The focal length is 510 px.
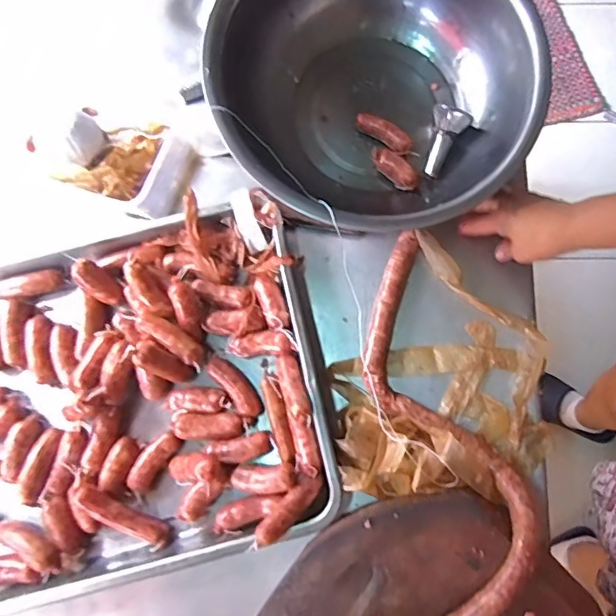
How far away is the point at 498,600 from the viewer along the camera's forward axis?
448mm

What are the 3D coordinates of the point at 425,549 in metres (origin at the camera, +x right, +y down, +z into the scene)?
(0.117, 0.228, 0.492)

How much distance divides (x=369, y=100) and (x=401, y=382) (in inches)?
14.77

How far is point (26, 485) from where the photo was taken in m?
0.638

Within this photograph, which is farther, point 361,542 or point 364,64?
point 364,64

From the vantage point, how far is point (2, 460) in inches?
26.27

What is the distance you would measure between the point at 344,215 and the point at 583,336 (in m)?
0.984

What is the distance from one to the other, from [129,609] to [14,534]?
14.8 cm

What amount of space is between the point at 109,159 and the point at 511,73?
510mm

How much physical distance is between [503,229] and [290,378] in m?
0.294

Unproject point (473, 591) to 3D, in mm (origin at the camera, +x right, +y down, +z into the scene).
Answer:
(159, 264, 479)

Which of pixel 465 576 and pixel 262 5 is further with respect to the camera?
pixel 262 5

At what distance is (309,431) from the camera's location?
59.6cm

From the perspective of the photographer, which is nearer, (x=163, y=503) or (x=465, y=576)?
(x=465, y=576)

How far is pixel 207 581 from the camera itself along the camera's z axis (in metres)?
0.618

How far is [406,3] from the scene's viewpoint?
62.3 centimetres

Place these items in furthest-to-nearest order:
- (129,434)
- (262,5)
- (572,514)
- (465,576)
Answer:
(572,514) → (129,434) → (262,5) → (465,576)

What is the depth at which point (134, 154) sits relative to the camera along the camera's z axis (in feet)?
2.242

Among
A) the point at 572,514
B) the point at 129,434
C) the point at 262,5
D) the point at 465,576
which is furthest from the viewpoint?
the point at 572,514

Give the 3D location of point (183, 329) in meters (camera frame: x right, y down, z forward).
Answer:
(-0.137, 0.022, 0.635)

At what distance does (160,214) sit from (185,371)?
0.204 m

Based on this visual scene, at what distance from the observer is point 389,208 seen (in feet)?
2.091

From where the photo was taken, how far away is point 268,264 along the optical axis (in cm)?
63.1
